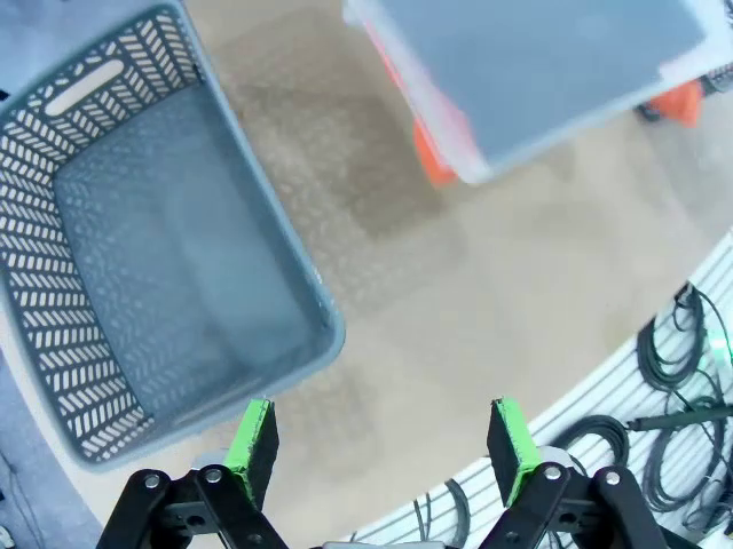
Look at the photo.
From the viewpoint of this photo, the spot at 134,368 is 13.7 inches away.
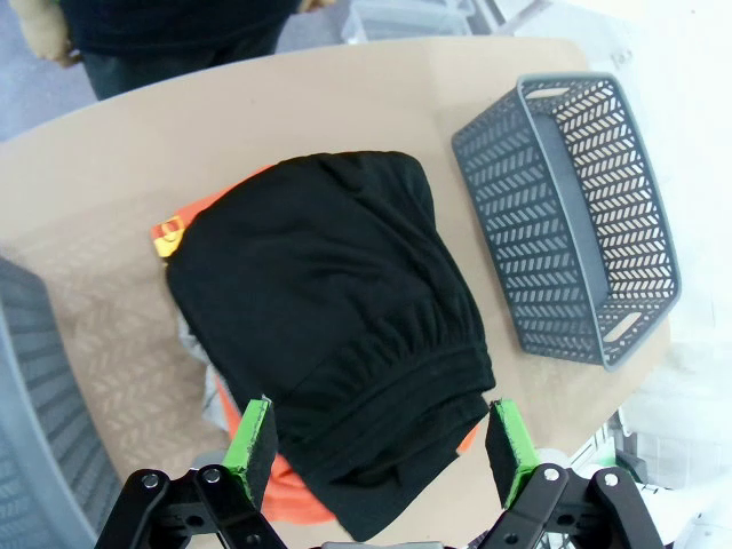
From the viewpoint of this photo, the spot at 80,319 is 10.9 inches away.
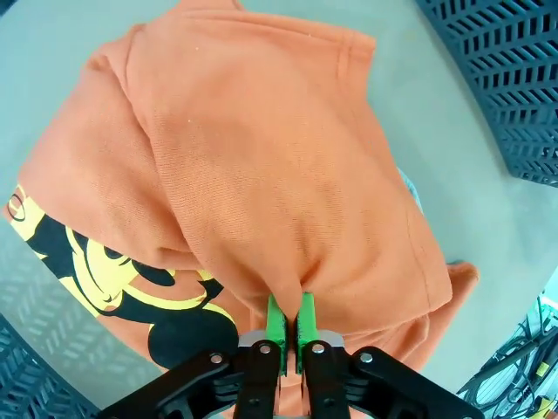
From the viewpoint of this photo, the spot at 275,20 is 5.5 inches away.
